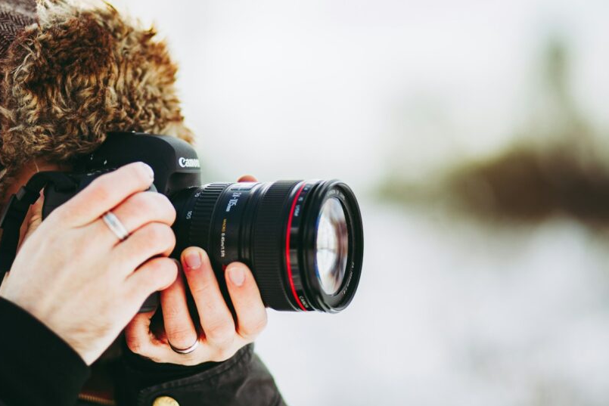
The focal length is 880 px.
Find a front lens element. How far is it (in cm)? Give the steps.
Position in the image: (331, 246)
Edge pixels: (330, 293), (332, 197)
Span in pixels = sqrt((332 - 330)^2 + (293 - 197)^2) = 96 px
Real span ≈ 6.4 cm
Distance from the camera = focal length * real span / span in pixels = 880 * 6.4 / 96 = 58.7 cm
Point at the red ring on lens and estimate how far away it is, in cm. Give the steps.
Position in the image: (287, 246)
Edge pixels: (296, 304), (303, 181)
Span in pixels = sqrt((303 - 296)^2 + (304 - 181)^2) = 123 px
Real span ≈ 7.7 cm
Distance from the camera = focal length * real span / span in pixels = 880 * 7.7 / 123 = 55.1 cm
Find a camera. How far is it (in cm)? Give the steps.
Position in the image: (225, 222)
Edge pixels: (33, 176), (361, 253)
Span in pixels = sqrt((361 - 33)^2 + (253 - 176)^2) = 337 px
Real span ≈ 21.8 cm
Distance from the camera = focal length * real span / span in pixels = 880 * 21.8 / 337 = 56.9 cm
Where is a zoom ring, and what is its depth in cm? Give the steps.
Position in the image: (274, 246)
Edge pixels: (272, 306), (275, 182)
Span in pixels = sqrt((275 - 272)^2 + (306 - 182)^2) = 124 px
Real span ≈ 7.8 cm
Distance from the camera = focal length * real span / span in pixels = 880 * 7.8 / 124 = 55.4 cm
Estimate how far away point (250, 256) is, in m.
0.560
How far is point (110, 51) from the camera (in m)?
0.600
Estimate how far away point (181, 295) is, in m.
0.571
